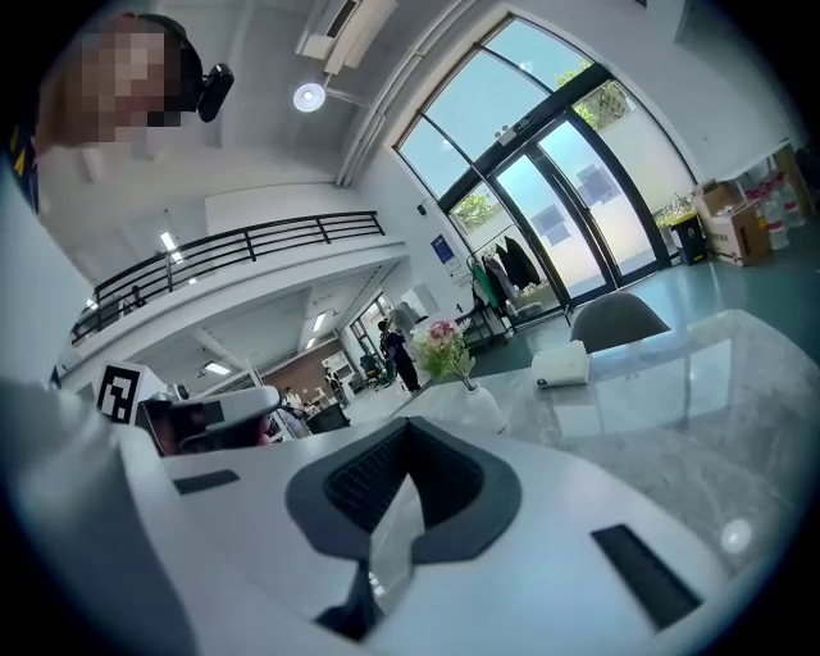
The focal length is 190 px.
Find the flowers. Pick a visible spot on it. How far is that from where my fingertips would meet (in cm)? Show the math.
Where the fingertips would meet: at (397, 415), depth ≈ 10.7 cm
Flowers: at (442, 346), depth ≈ 42.4 cm
Forward = object depth - fingertip depth = 42.4 - 10.7 = 31.7 cm
Right of the fingertips ≈ 8.0 cm
Down from the fingertips ≈ -0.3 cm
Straight-line distance = √(forward² + right² + down²) = √(31.7² + 8.0² + (-0.3)²) = 32.7 cm
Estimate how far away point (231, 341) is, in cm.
320.2
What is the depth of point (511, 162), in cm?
218.1
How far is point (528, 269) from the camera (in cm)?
224.5
